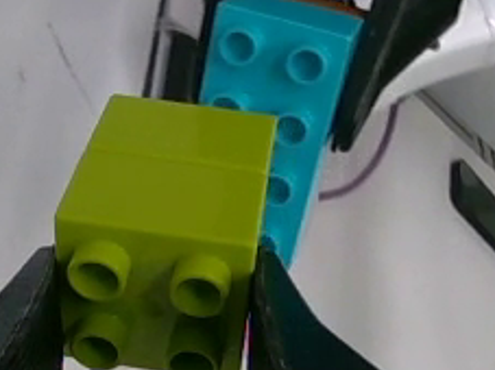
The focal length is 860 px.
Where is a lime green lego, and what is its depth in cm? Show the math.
Position in the image: (160, 212)
Endpoints: (55, 224), (256, 253)
Span in the image = √((256 − 55)² + (253 − 224)²) = 203 px
Physical span ≈ 3.1 cm
Depth = focal length × physical span / span in the image = 860 × 3.1 / 203 = 13.1 cm
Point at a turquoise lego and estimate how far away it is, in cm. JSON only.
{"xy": [280, 48], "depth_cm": 19.5}
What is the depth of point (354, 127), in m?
0.207
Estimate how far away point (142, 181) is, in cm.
13.9
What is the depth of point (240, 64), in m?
0.195
